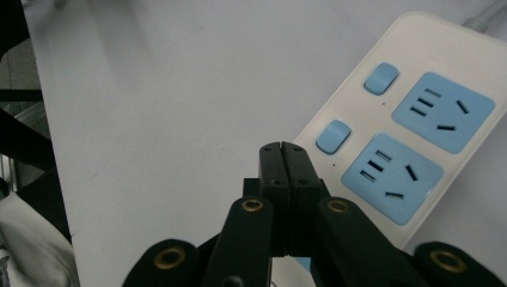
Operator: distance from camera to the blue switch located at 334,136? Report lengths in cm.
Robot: Around 13.5 cm.
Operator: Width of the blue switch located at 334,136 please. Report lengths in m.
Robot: Around 0.012 m.
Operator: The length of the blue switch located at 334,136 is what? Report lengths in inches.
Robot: Around 0.7 in.
